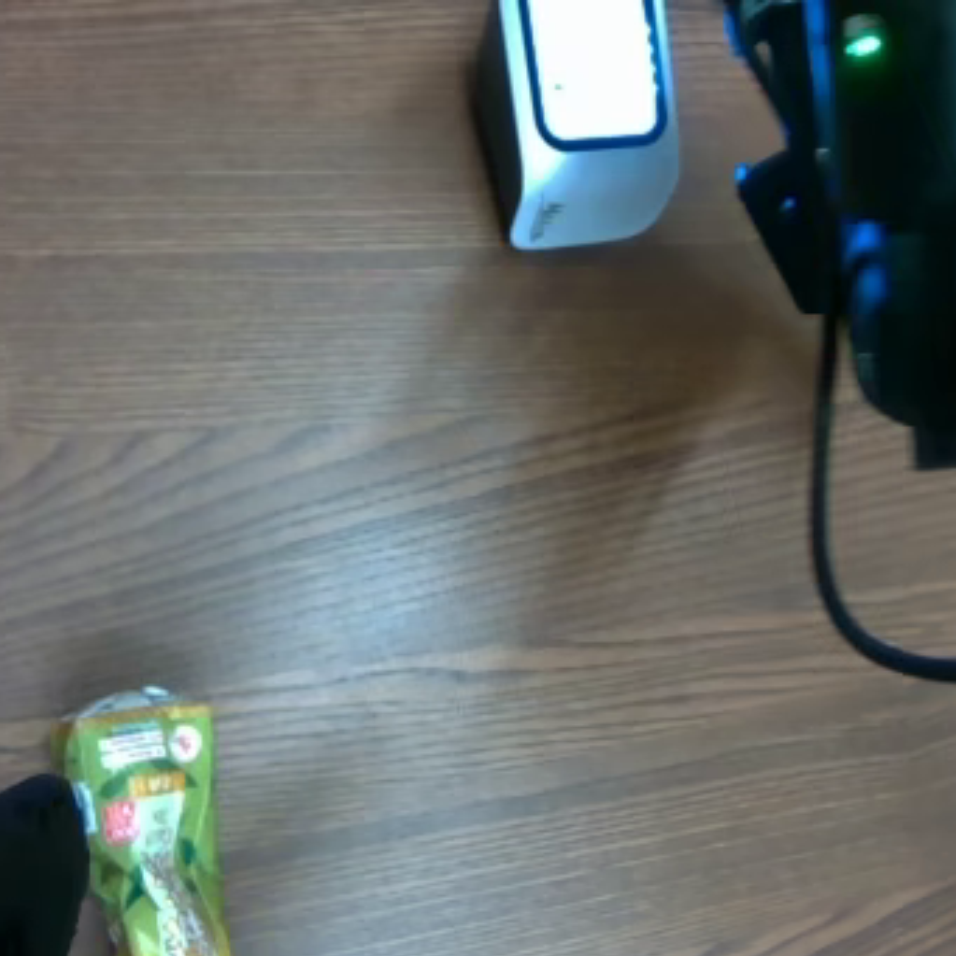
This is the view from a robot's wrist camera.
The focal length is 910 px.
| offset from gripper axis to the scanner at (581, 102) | 16 mm right / 55 mm up |
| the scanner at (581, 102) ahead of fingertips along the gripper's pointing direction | 421 mm |
